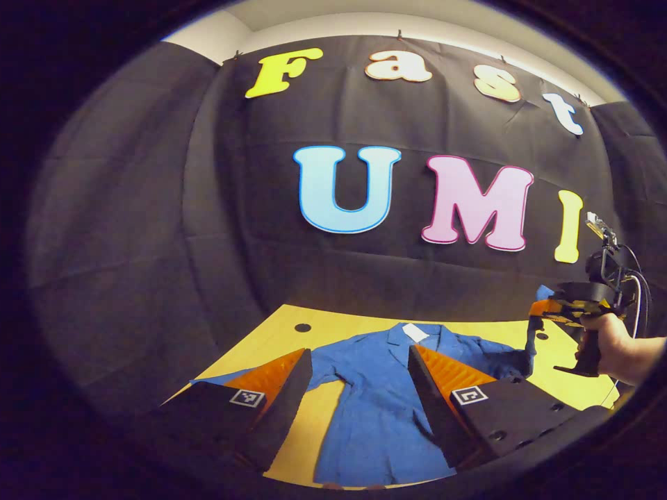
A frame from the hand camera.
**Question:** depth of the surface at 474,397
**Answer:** 5.5 centimetres

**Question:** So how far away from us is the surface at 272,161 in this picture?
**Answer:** 65.0 centimetres

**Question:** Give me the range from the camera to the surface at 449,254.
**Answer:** 61.8 centimetres

